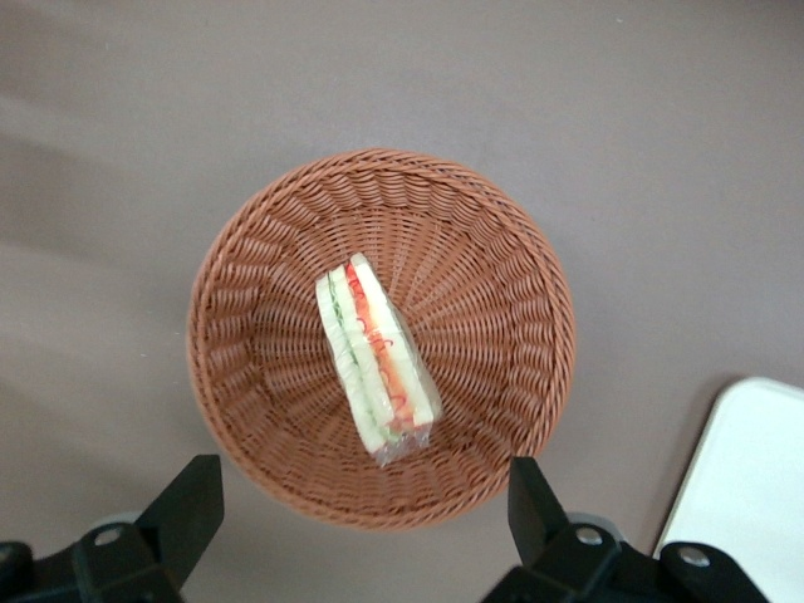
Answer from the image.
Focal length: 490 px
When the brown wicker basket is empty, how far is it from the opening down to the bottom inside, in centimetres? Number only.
4.4
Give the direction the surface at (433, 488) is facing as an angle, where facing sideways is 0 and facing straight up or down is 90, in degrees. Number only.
32
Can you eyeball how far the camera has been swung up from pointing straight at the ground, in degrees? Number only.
6
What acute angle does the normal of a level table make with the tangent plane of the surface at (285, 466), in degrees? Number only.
34
